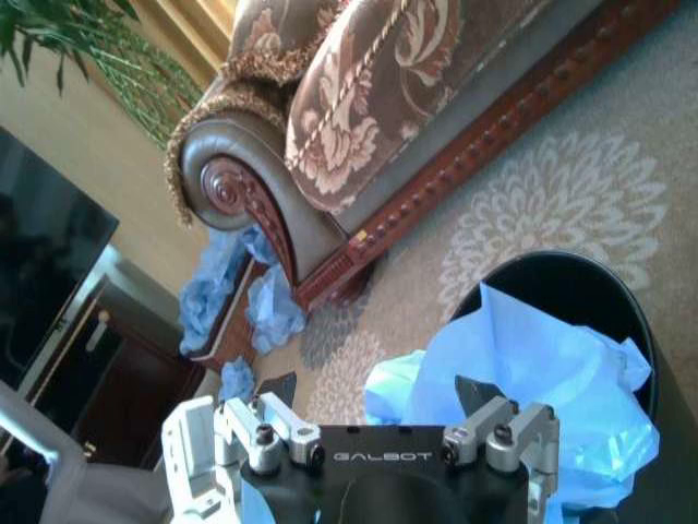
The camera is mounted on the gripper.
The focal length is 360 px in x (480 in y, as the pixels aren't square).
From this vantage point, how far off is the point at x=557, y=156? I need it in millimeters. Around 781 millimeters.
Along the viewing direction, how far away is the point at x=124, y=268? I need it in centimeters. Around 219.8 centimeters.
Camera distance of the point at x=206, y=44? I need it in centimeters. Around 239.6 centimeters.
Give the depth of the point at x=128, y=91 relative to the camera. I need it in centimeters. Around 185.7 centimeters.
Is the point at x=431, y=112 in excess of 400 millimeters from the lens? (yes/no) Yes.
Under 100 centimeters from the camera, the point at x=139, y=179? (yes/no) No.
